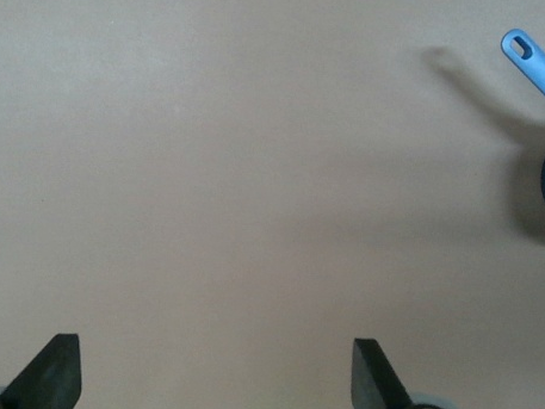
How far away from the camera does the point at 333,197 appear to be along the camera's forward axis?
2.101 ft

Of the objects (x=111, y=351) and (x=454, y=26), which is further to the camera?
(x=111, y=351)

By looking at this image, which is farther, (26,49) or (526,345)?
(526,345)

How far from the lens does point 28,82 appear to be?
586 mm

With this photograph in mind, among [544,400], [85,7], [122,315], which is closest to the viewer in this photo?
[85,7]

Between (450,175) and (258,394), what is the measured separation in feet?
1.38

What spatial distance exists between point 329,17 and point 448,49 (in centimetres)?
16.1

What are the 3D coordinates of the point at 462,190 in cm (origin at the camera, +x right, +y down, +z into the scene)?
(25.9, -2.0, 64.6)

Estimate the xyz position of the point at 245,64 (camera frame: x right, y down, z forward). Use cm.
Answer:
(-3.6, -18.2, 59.6)

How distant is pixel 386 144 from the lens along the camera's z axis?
628mm

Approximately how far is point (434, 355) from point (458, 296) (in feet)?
0.32

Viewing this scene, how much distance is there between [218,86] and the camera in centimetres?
60.0

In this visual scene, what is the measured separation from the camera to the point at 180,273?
65.3cm

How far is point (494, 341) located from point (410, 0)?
49.6 centimetres

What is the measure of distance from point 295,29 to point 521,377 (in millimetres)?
605

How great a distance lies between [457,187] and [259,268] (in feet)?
0.97

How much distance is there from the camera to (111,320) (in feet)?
2.18

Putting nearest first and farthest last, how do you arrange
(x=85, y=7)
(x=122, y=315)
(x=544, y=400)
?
(x=85, y=7) → (x=122, y=315) → (x=544, y=400)

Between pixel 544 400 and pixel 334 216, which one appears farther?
pixel 544 400

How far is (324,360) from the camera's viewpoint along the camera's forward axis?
2.272 feet

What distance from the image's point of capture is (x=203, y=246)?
64.6cm

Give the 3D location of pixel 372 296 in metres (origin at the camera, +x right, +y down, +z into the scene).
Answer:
(0.142, 0.131, 0.674)

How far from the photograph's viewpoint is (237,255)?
2.138 feet
